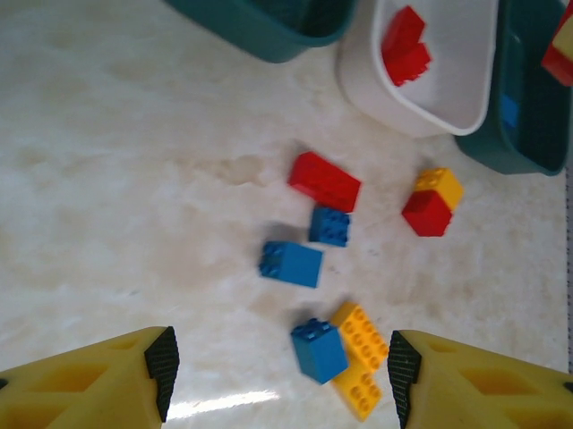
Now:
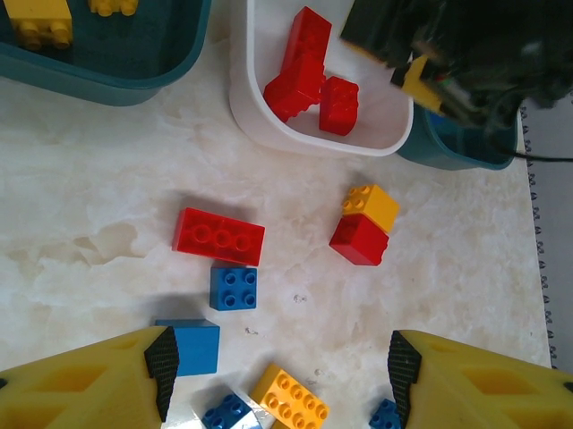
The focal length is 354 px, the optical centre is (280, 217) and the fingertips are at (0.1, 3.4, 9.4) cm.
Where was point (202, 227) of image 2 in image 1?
[316, 170]
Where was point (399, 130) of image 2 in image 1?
[476, 111]
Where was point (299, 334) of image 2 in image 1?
[370, 284]
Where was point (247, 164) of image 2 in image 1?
[347, 130]
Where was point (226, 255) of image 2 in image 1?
[329, 198]
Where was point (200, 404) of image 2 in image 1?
[288, 320]
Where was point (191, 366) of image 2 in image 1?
[297, 277]
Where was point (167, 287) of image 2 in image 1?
[279, 216]
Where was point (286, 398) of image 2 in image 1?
[360, 329]
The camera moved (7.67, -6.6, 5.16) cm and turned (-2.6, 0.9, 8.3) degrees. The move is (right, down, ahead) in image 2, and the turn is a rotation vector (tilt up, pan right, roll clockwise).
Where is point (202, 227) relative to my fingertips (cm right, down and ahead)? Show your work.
In image 1: (316, 170)
Lens distortion: small
Corrected for the turn = (316, 170) rotated by (2.6, -0.9, -8.3) degrees = (302, 149)
Disparity in x = 302 − 202 = 100 px
Pixels from centre = 302 − 280 = 22 px
Depth = (focal length × move right − pixels from centre × move ahead) ÷ disparity = (354 × 7.67 − 22 × 5.16) ÷ 100 = (2715.18 − 113.52) ÷ 100 = 2601.66 ÷ 100 = 26.0 cm
Right of the camera = (x − centre x) × depth ÷ focal length = (202 − 280) × 26.0 ÷ 354 = -5.7 cm
Down from the camera = (y − centre y) × depth ÷ focal length = (227 − 217) × 26.0 ÷ 354 = 0.7 cm
From the fingertips = (right, down, depth) − fingertips = (-5.7, 0.7, 26.0) − (0.1, 3.4, 9.4) = (-5.8, -2.7, 16.6) cm
Would the fingertips close on that exact spot? no
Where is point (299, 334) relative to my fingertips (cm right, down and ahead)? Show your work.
In image 1: (370, 284)
Lens distortion: small
Corrected for the turn = (370, 284) rotated by (2.6, -0.9, -8.3) degrees = (371, 254)
Disparity in y = 254 − 334 = -80 px
Pixels from centre = 254 − 217 = 37 px
Depth = (focal length × move down − pixels from centre × move ahead) ÷ disparity = (354 × (-6.6) − 37 × 5.16) ÷ (-80) = (-2336.4 − 190.92) ÷ (-80) = -2527.32 ÷ (-80) = 31.6 cm
Right of the camera = (x − centre x) × depth ÷ focal length = (299 − 280) × 31.6 ÷ 354 = 1.7 cm
Down from the camera = (y − centre y) × depth ÷ focal length = (334 − 217) × 31.6 ÷ 354 = 10.4 cm
From the fingertips = (right, down, depth) − fingertips = (1.7, 10.4, 31.6) − (0.1, 3.4, 9.4) = (1.6, 7.0, 22.2) cm
Would the fingertips close on that exact spot? no
